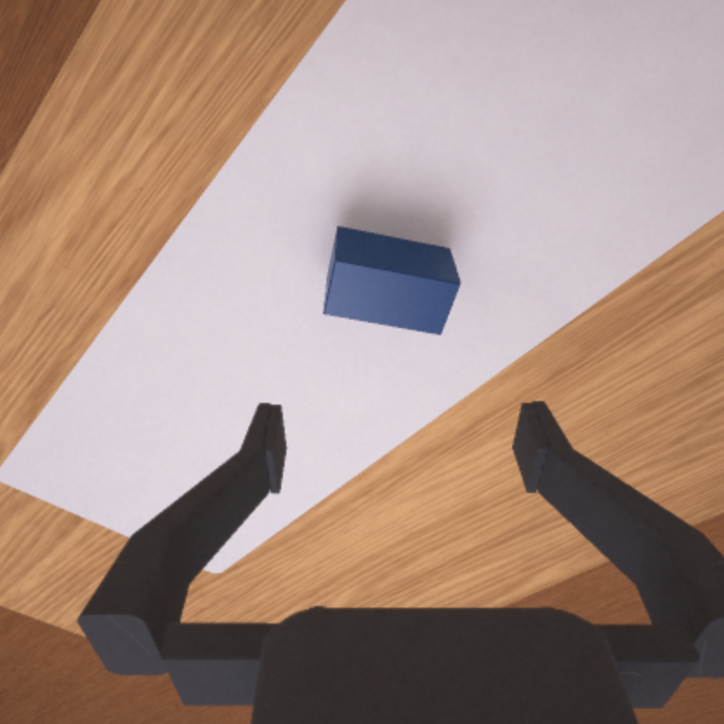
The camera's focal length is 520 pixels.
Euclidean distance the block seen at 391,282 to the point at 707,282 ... 19.6 centimetres.
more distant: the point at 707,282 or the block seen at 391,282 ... The point at 707,282.
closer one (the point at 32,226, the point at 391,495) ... The point at 32,226.
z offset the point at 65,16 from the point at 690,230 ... 45.1 centimetres.
